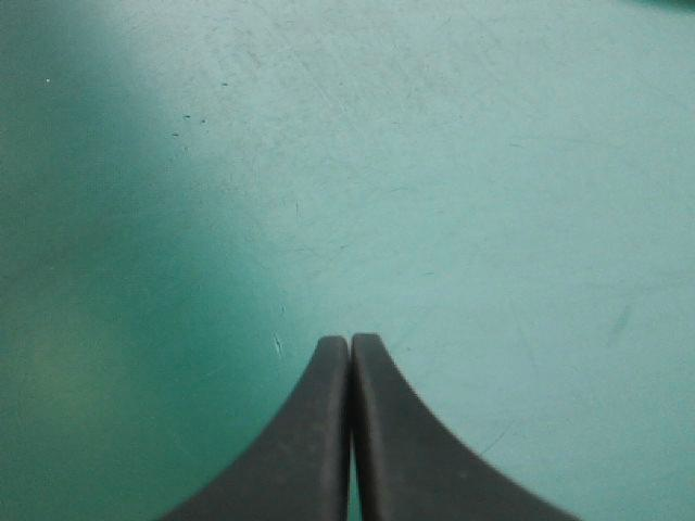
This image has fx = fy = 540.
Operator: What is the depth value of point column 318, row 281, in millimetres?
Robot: Roughly 243 millimetres.
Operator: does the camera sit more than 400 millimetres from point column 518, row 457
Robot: No.
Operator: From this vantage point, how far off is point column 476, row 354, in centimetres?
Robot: Looks like 21.8 centimetres.
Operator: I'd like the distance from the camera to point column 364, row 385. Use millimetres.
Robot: I'd estimate 93 millimetres.
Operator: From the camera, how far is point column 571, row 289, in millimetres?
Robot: I'd estimate 225 millimetres.
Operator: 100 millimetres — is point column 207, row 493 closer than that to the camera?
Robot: Yes.
